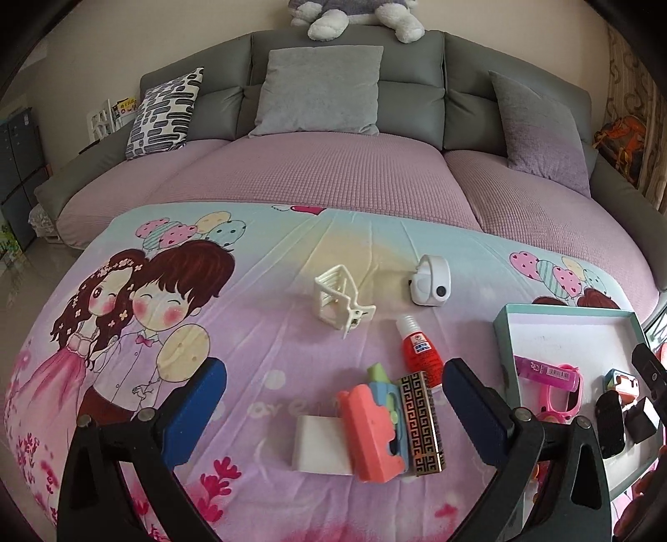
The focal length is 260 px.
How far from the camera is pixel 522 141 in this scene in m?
0.525

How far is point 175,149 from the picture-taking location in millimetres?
749

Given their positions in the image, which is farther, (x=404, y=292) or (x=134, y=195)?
(x=134, y=195)

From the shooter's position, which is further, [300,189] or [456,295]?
[300,189]

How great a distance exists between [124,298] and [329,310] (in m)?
0.265

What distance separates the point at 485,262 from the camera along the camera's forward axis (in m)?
0.289

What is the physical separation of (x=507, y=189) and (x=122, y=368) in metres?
0.752

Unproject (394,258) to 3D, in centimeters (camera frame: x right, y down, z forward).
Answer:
(7.2, -3.3, 29.2)

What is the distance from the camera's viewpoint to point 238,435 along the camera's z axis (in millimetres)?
167

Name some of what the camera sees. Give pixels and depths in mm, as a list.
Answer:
- coral block (368, 437): 137 mm

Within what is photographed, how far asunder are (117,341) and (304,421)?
0.779 ft

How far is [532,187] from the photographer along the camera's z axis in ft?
1.557

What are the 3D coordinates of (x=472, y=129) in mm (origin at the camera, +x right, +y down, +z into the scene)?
(482, -544, 659)

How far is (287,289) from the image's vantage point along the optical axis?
0.262 meters

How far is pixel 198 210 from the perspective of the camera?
1.259 feet

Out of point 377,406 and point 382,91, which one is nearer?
point 377,406

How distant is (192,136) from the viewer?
2.696 feet

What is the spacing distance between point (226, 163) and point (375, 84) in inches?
21.07
